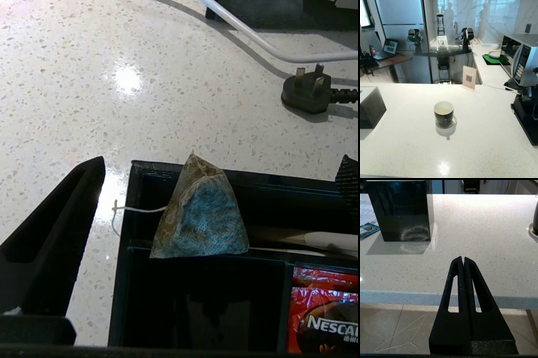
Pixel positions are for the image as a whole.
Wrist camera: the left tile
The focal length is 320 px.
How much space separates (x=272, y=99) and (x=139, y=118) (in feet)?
0.389

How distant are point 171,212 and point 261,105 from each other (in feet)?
0.560

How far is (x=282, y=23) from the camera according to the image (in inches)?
11.76

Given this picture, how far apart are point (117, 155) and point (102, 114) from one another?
3.9 cm

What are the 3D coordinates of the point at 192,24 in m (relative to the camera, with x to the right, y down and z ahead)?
(0.013, -0.148, 0.302)

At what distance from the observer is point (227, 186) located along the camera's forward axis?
5.63 inches

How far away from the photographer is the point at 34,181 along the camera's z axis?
9.88 inches

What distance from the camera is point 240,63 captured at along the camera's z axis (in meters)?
0.292

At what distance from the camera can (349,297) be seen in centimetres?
17.1

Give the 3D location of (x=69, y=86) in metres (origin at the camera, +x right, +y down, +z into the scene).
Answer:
(-0.093, -0.079, 0.277)

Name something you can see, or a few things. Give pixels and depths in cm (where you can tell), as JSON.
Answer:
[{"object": "red Nescafe packet", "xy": [338, 318], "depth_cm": 17.3}, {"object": "loose plug", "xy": [307, 91], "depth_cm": 25.9}, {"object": "black organiser box", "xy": [201, 297]}, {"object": "tea bag", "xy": [199, 219], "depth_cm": 14.3}]

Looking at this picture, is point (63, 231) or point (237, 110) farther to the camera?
point (237, 110)

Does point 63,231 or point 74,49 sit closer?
point 63,231

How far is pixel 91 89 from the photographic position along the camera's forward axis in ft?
0.912

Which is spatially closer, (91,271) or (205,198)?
(205,198)

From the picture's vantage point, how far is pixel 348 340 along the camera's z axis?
17.3cm

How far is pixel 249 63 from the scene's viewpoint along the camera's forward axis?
0.292 meters

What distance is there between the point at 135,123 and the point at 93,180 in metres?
0.167
